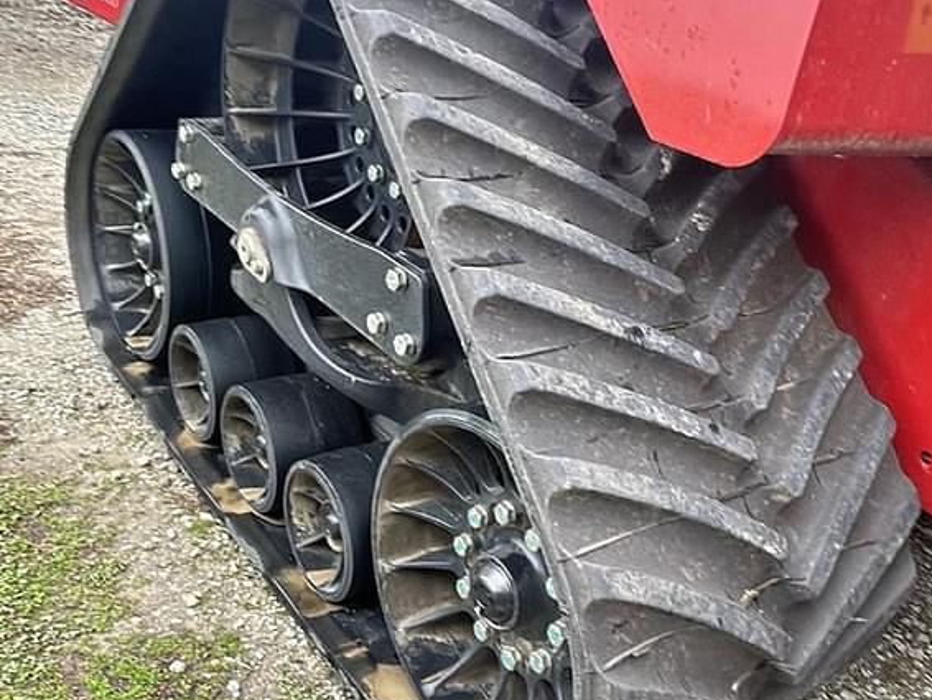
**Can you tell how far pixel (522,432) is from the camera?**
Approx. 1.95 m

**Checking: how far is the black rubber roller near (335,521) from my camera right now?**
Approx. 2.76 m

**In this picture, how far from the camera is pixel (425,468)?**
Approx. 2.51 m

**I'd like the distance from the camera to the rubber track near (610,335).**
Approx. 2.06 m

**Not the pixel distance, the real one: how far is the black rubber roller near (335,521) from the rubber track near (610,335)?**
Approx. 0.96 m

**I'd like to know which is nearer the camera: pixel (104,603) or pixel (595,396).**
Pixel (595,396)

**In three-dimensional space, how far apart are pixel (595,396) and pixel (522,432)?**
Approx. 0.14 m

